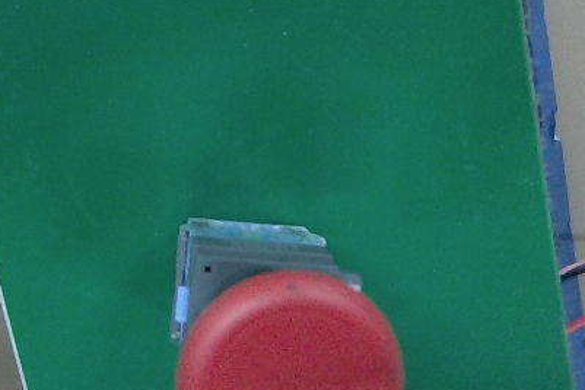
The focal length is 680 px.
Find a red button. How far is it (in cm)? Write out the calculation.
Pixel: (289, 368)
Edge pixels: (177, 381), (403, 381)
Size in pixels = 403 − 177 = 226 px
Real size ≈ 4.6 cm
Depth = focal length × real size / size in pixels = 680 × 4.6 / 226 = 13.8 cm
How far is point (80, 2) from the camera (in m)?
0.171
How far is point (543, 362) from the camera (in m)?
0.191
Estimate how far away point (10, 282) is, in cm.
17.9
